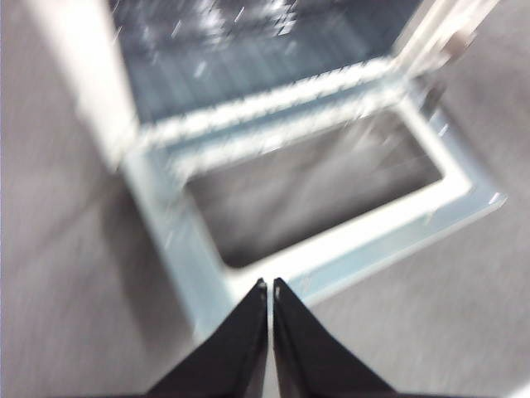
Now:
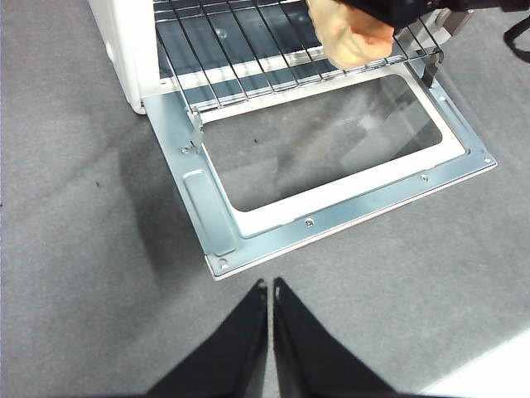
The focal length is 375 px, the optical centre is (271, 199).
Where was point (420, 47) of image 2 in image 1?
[418, 74]
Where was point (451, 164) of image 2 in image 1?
[455, 205]
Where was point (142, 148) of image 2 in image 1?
[124, 202]
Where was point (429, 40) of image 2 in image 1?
[428, 64]
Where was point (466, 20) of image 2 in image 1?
[469, 43]
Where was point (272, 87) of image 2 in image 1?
[260, 127]
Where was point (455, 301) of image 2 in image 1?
[463, 352]
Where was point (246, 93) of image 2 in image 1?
[231, 136]
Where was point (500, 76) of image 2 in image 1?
[504, 94]
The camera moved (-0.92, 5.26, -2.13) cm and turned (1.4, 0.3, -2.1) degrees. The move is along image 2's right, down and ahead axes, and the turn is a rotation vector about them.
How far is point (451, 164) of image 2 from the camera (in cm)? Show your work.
Match in image 1: (455, 205)
Lens distortion: small
With the camera's turn undone = (455, 205) rotated by (-1.4, -0.3, 2.1) degrees = (452, 221)
Disparity in y = 221 - 164 = 57 px
Pixels from centre = 221 - 199 = 22 px
Depth = (focal length * move down - pixels from centre * move ahead) / disparity = (375 * 5.26 - 22 * (-2.13)) / 57 = (1972.5 - (-46.86)) / 57 = 2019.36 / 57 = 35.4 cm
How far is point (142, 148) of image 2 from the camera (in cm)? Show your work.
Match in image 1: (124, 202)
Lens distortion: small
With the camera's turn undone = (124, 202) rotated by (-1.4, -0.3, 2.1) degrees = (122, 206)
Disparity in y = 206 - 148 = 58 px
Pixels from centre = 206 - 199 = 7 px
Depth = (focal length * move down - pixels from centre * move ahead) / disparity = (375 * 5.26 - 7 * (-2.13)) / 58 = (1972.5 - (-14.91)) / 58 = 1987.41 / 58 = 34.3 cm
